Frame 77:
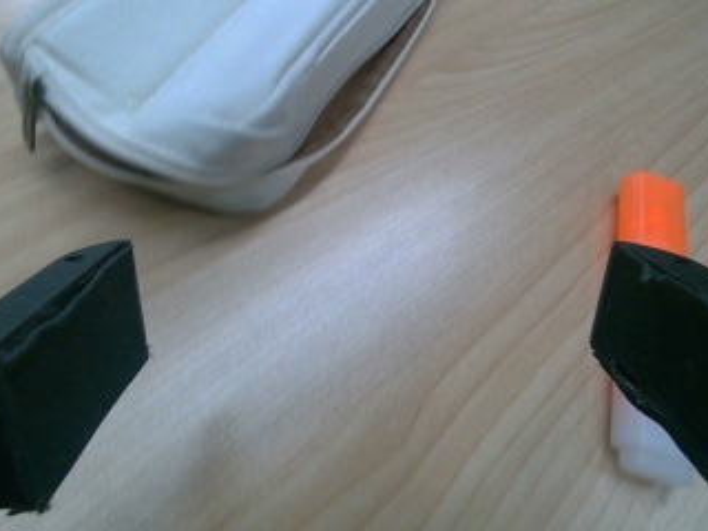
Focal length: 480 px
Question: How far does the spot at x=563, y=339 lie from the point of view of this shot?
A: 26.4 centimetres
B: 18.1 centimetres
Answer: B

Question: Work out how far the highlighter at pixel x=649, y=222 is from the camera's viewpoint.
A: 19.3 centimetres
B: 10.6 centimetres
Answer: A

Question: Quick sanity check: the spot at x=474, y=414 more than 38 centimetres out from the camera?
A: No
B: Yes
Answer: A

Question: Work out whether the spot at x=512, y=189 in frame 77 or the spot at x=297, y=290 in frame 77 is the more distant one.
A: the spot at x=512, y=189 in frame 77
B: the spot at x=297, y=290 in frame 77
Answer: A

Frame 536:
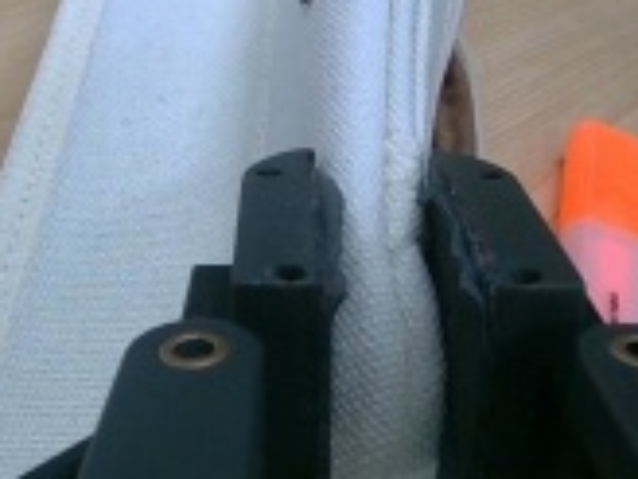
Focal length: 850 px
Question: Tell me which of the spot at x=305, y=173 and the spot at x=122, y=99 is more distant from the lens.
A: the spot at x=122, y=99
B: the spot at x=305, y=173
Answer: A

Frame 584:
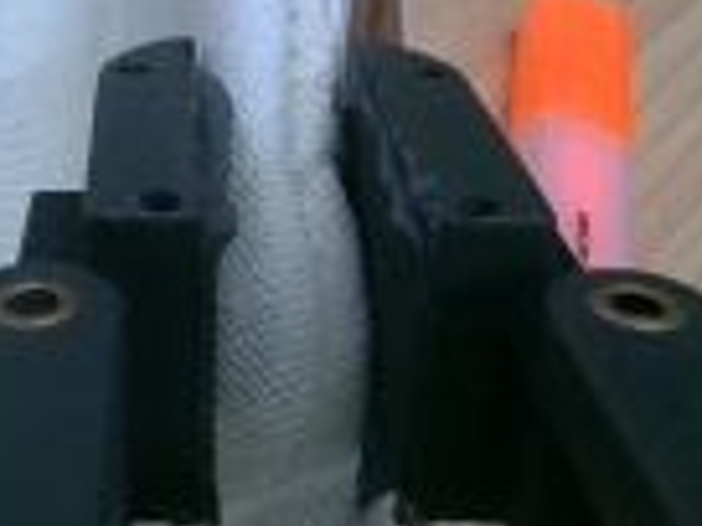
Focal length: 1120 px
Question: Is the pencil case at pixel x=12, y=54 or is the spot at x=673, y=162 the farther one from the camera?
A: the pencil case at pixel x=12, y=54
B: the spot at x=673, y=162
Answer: B

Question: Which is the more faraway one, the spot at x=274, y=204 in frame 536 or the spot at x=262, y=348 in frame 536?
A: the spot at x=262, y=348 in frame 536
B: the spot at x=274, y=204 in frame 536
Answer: B

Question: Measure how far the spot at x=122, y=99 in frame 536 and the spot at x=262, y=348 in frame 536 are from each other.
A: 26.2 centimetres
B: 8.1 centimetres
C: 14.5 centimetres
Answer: C

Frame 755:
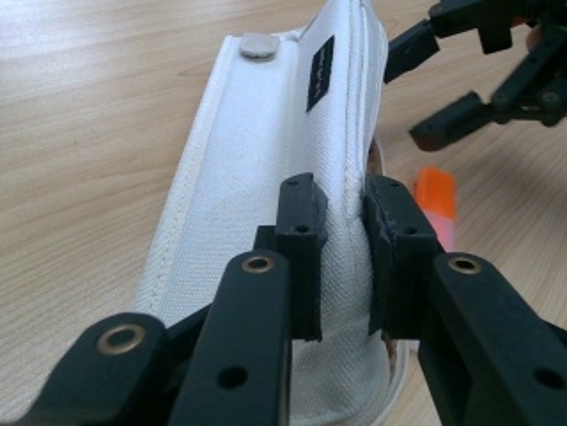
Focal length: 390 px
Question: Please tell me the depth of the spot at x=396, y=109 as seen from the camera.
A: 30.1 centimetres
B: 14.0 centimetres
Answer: A

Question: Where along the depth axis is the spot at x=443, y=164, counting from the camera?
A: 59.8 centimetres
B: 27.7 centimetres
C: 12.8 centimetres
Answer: B

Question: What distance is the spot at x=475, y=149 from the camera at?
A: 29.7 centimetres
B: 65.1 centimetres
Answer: A

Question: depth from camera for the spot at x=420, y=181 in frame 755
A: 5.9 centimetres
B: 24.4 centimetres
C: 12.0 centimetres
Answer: B

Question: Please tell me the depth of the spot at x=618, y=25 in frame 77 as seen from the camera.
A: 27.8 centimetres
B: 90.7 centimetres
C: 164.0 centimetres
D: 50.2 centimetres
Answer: A

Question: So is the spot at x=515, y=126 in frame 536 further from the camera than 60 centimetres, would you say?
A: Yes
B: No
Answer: B

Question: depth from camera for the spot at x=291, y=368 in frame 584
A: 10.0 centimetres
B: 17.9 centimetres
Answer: A

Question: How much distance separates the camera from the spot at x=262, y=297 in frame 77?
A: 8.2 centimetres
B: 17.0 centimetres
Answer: B

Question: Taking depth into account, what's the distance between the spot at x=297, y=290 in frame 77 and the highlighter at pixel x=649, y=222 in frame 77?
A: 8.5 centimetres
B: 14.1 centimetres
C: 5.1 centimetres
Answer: B

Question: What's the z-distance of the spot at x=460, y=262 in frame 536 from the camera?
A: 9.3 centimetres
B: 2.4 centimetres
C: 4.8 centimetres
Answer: A

